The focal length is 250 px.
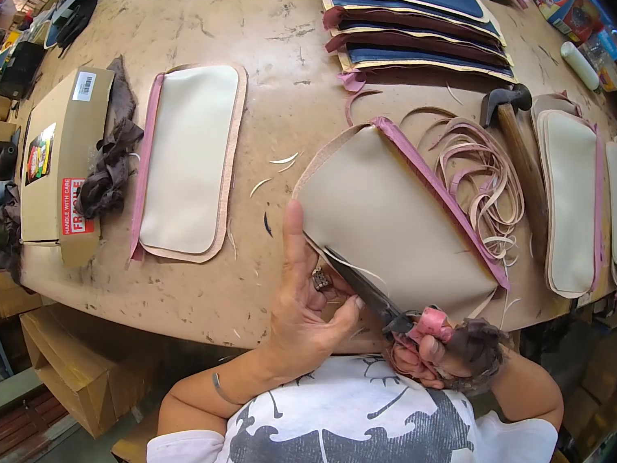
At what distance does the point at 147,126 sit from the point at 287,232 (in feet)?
0.726

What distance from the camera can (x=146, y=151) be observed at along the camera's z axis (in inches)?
9.09

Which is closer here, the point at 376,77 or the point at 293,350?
the point at 293,350

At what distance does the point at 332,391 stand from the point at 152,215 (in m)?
0.256

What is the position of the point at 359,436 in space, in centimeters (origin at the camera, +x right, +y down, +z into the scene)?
(4.5, 16.8, 15.1)

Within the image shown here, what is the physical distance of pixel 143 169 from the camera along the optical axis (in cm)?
23.2

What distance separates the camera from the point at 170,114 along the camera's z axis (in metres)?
0.228

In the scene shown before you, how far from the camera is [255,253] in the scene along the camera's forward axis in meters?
0.241

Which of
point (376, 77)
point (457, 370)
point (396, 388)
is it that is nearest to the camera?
point (457, 370)

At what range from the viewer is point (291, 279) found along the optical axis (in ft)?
0.537

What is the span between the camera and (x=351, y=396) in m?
0.181

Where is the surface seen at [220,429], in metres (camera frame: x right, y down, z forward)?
(-0.088, 0.204, 0.185)

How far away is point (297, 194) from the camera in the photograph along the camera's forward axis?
172 millimetres

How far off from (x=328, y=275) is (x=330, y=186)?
7.0cm

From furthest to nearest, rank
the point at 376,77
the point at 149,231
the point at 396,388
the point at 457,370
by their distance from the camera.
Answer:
1. the point at 149,231
2. the point at 376,77
3. the point at 396,388
4. the point at 457,370

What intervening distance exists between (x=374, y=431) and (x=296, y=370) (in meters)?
0.090

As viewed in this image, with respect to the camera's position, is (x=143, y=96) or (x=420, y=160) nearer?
(x=420, y=160)

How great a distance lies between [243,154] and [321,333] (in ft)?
0.593

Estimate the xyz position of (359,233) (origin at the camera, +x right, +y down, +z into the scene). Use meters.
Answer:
(0.038, 0.001, 0.184)

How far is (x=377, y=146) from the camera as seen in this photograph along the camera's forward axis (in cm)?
18.3

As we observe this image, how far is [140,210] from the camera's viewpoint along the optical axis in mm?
237

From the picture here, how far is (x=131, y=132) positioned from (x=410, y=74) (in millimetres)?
325

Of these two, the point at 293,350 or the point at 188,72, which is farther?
the point at 188,72
